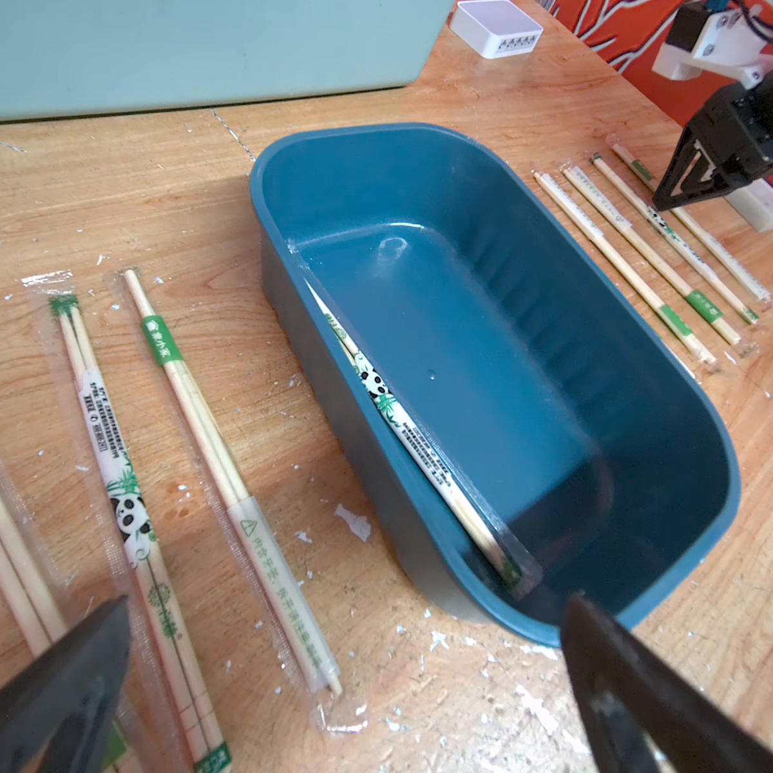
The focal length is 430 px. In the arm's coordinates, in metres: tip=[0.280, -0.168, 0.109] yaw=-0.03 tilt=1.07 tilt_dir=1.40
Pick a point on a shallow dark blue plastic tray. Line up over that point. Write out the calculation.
Shallow dark blue plastic tray: pixel (496, 328)
Where the gripper would land: (287, 644)
Gap right in the image ≈ 0.124 m
Gap up in the image ≈ 0.165 m
Image right, in the arm's axes = (cos(yaw), sin(yaw)) = (cos(-0.03), sin(-0.03)) = (1.000, -0.030)
Image up, in the arm's axes = (-sin(yaw), cos(yaw)) = (0.030, 1.000)
Move = gap right · image right + gap up · image up = 0.124 · (1.000, -0.030) + 0.165 · (0.030, 1.000) = (0.129, 0.161) m
New position = tip + move = (0.280, -0.168) + (0.129, 0.161) = (0.409, -0.007) m
Length of the move = √(0.129² + 0.161²) = 0.206 m
Lined up already (within 0.02 m)? 0.206 ≥ 0.02, so no
